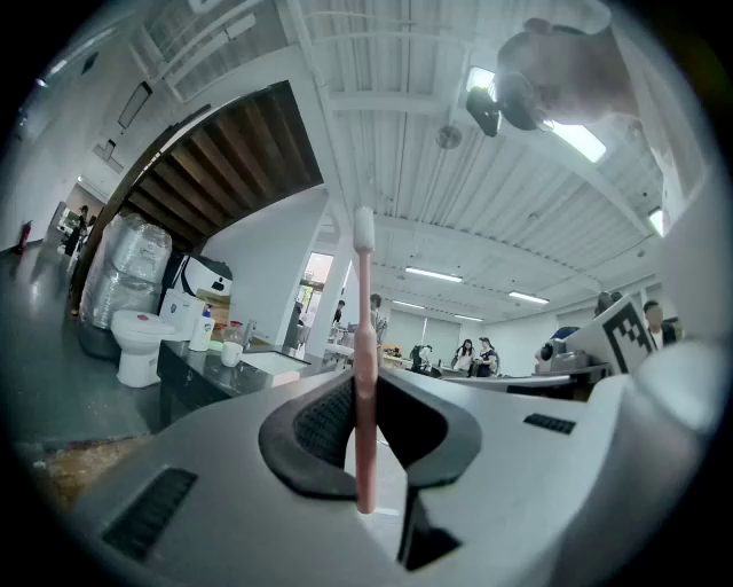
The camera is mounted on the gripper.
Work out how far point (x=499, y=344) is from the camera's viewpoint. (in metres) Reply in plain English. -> The camera is 4.54 meters from point (x=499, y=344).
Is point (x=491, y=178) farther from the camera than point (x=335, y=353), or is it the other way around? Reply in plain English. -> It's point (x=335, y=353).
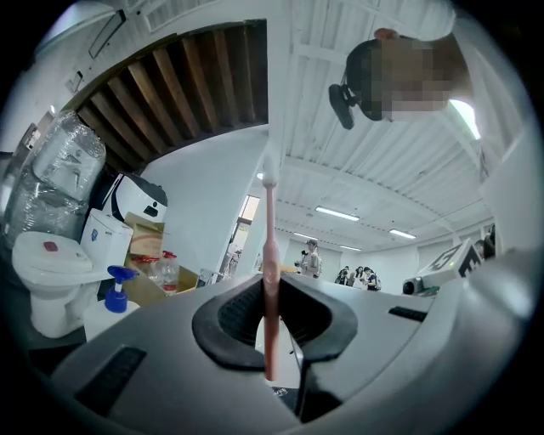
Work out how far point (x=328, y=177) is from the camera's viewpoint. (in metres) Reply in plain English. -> The camera is 2.09 meters from point (x=328, y=177).
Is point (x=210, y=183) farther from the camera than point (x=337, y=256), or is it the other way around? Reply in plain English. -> It's point (x=337, y=256).
